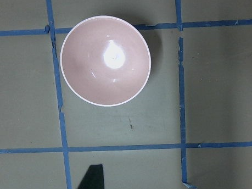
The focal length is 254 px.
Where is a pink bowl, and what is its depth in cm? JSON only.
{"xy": [106, 61], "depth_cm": 47.9}
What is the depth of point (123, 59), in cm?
47.8
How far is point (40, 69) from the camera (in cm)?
49.1
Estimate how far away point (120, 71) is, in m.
0.482
